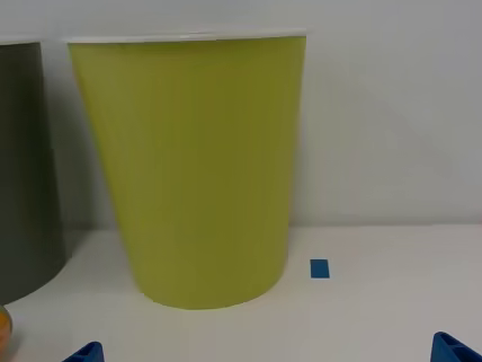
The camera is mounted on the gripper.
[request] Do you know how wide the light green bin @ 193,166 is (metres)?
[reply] 0.167m
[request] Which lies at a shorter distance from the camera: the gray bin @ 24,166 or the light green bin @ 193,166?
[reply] the light green bin
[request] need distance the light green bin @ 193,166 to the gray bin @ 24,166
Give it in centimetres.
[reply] 17.3cm
